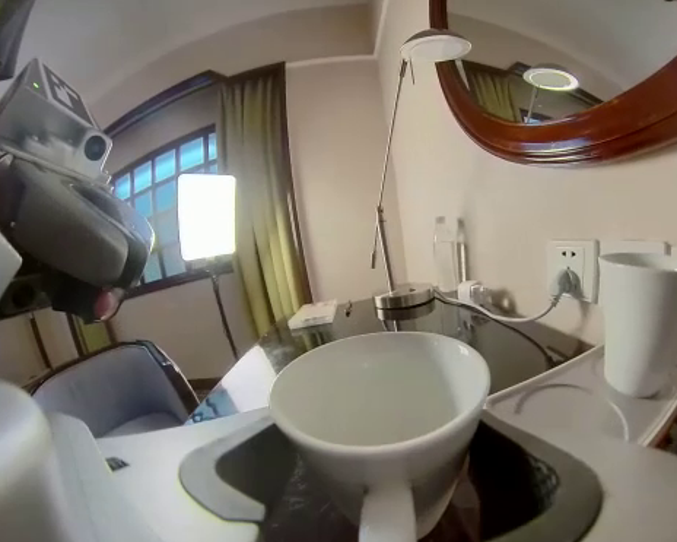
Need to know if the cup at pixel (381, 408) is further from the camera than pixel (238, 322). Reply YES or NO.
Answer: NO
